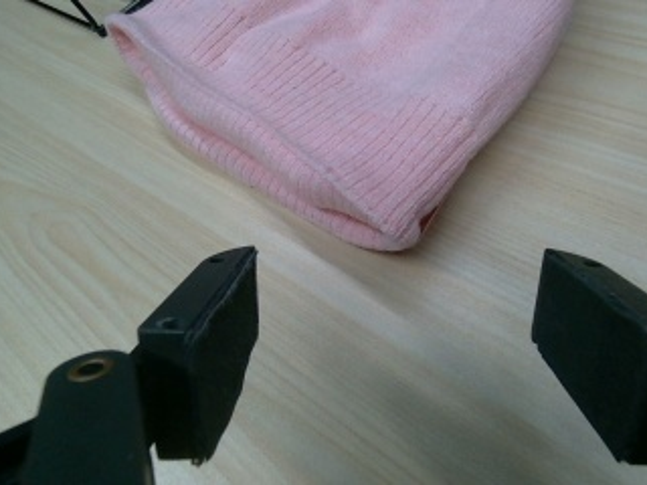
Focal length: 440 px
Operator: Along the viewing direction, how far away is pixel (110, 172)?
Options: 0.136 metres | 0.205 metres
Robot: 0.205 metres
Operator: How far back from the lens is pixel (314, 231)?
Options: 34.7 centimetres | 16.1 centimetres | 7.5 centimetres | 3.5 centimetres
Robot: 16.1 centimetres
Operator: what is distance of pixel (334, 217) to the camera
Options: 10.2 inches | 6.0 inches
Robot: 6.0 inches
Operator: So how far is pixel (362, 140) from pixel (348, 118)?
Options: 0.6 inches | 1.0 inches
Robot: 0.6 inches
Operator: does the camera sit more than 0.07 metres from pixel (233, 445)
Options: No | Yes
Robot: Yes
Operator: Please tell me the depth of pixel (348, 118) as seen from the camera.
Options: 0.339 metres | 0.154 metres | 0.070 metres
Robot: 0.154 metres
